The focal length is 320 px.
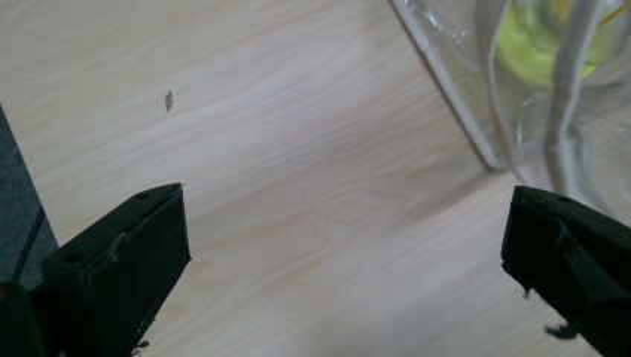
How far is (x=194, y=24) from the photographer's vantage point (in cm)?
25.8

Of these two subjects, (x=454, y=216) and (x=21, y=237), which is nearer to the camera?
(x=454, y=216)

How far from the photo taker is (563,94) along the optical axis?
0.12 m

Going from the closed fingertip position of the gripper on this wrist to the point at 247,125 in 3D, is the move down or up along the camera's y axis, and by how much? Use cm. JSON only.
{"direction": "up", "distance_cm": 4.9}

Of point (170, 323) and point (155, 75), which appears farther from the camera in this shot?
point (155, 75)

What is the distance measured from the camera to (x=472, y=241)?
0.25 metres

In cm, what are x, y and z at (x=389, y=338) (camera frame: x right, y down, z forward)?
(5.5, 11.9, 23.9)

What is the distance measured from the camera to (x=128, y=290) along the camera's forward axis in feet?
0.22

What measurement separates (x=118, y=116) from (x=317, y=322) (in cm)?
21.5

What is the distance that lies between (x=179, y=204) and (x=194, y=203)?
0.541 feet

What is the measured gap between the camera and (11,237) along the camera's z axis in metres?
0.82

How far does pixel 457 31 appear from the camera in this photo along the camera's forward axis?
0.887 ft

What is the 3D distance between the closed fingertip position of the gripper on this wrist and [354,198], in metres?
0.14

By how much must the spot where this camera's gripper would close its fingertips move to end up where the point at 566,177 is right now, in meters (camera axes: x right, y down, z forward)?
(0.091, -0.008, 0.015)

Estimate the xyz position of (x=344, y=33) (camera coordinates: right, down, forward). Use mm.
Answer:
(24, -120, 266)

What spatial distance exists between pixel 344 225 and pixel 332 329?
7.7cm

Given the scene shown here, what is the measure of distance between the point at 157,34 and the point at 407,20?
8.00 inches

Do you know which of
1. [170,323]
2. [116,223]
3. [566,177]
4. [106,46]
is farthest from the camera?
[106,46]

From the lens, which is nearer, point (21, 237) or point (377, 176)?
point (377, 176)

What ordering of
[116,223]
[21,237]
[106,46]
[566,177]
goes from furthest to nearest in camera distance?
1. [21,237]
2. [106,46]
3. [566,177]
4. [116,223]

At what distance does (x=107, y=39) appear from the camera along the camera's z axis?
25.1 centimetres

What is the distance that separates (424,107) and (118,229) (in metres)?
0.25

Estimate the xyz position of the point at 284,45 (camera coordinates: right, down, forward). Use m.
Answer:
(-0.025, -0.108, 0.261)

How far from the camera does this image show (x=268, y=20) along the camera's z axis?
0.26 meters

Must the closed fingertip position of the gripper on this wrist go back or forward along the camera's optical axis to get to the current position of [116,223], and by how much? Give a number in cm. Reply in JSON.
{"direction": "back", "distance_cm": 4.5}

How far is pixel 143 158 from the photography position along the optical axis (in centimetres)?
24.2

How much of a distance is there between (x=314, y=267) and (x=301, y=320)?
1.56 inches
